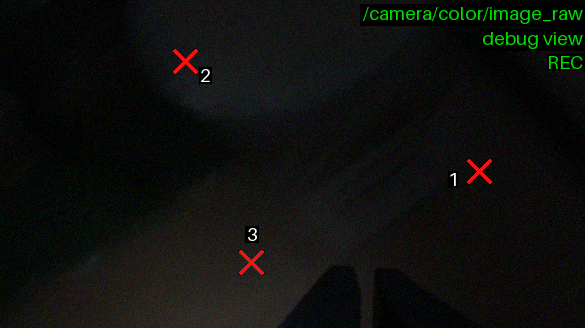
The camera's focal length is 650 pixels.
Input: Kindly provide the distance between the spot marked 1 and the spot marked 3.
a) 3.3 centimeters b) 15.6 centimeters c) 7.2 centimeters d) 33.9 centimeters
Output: c) 7.2 centimeters
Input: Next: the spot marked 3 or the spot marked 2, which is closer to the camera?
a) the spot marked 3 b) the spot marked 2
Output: b) the spot marked 2
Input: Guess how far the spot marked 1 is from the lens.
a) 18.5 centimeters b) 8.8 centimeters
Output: a) 18.5 centimeters
